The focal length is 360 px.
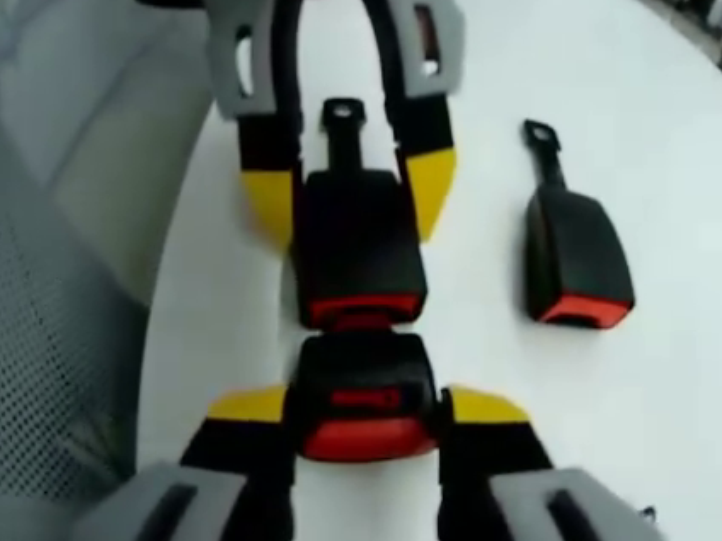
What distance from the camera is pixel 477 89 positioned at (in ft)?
0.81

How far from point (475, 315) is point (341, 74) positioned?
8.01 inches

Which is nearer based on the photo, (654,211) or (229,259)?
(229,259)

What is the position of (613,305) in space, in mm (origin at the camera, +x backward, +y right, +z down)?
(-129, 110, 18)

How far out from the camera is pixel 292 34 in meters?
0.12

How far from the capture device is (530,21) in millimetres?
353

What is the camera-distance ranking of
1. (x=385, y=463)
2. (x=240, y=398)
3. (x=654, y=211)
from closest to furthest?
1. (x=240, y=398)
2. (x=385, y=463)
3. (x=654, y=211)

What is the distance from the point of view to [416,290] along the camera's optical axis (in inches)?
5.22

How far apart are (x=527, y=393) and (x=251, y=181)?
14.6 cm

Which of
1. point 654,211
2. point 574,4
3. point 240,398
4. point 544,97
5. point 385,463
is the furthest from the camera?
point 574,4

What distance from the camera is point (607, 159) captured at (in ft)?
0.71

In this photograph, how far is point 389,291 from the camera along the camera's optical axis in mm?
131

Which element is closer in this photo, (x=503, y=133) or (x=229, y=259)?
(x=229, y=259)

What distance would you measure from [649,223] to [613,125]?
11.4 cm

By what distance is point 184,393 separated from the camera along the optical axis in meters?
0.13

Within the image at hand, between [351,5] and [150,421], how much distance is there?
1.387 ft

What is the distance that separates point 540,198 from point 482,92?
0.13m

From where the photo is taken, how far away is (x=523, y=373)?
0.14 metres

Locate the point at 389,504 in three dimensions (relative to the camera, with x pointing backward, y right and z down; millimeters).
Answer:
(-117, 11, 90)

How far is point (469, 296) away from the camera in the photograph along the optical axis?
0.527 feet

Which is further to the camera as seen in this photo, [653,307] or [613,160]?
[613,160]

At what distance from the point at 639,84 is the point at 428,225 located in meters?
0.41

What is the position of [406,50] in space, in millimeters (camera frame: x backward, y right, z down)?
(-108, 16, -76)
